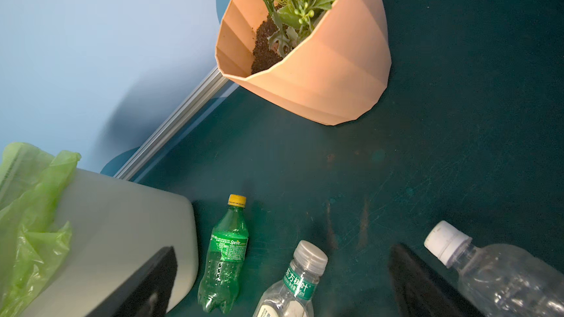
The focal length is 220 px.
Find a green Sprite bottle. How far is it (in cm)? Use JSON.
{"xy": [219, 288], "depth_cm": 32.8}
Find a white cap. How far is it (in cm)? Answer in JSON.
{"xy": [445, 240], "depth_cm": 19.1}
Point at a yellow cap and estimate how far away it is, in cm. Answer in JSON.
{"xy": [236, 201], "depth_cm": 37.8}
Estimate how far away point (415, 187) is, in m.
0.253
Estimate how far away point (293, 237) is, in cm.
33.1
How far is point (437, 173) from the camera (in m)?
0.244
